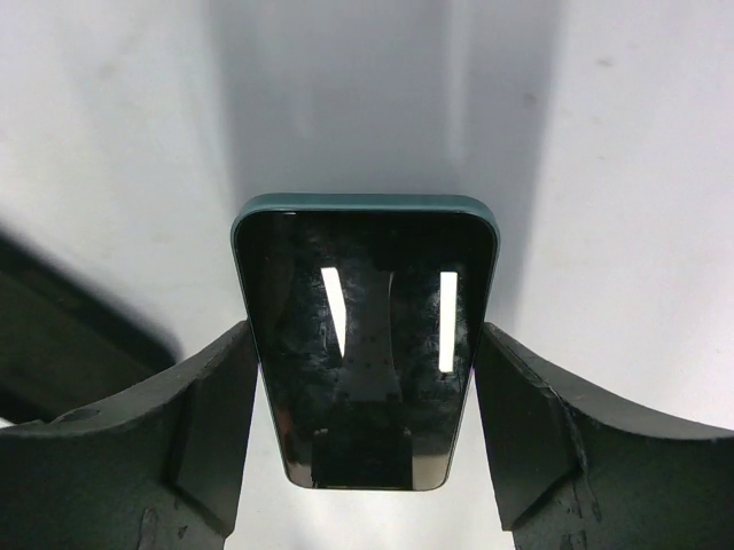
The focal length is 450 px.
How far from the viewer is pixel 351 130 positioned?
120 millimetres

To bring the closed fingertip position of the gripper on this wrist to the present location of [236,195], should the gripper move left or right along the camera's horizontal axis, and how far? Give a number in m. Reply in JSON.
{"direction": "left", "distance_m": 0.039}

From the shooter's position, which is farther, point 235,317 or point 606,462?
point 235,317

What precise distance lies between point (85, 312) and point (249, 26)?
0.111 metres

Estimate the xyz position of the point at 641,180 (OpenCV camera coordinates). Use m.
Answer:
(0.075, -0.027, 0.124)

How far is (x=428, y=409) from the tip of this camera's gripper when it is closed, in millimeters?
38

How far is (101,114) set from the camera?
0.120 m

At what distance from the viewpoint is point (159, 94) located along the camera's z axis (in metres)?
0.116

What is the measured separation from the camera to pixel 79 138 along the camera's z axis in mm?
124

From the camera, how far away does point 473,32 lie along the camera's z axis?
0.105 m

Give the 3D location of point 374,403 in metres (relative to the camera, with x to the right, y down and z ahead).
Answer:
(0.001, 0.044, 0.157)

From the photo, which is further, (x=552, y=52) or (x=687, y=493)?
(x=552, y=52)

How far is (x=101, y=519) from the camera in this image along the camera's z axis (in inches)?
2.50

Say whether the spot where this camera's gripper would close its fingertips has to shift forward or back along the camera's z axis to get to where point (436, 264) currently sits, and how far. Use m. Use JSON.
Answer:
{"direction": "back", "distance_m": 0.025}

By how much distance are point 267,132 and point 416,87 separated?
0.135 ft

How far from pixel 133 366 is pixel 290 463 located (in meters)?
0.071

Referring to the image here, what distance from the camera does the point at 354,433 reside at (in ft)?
0.548

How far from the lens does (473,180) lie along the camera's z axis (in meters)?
0.126

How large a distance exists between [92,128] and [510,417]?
0.135 m

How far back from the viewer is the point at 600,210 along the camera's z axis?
0.130 meters

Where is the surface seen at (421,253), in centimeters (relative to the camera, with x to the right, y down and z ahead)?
(1.4, -0.7, 12.4)

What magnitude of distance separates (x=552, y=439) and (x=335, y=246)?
0.071m

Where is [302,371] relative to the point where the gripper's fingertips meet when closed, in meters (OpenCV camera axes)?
(-0.022, 0.014, 0.000)

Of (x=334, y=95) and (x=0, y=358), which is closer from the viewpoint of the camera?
(x=334, y=95)

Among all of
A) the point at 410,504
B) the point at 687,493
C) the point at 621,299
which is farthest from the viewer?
the point at 410,504

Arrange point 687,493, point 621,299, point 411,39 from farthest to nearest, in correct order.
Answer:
point 621,299 > point 411,39 > point 687,493

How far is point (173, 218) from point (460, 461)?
155 mm
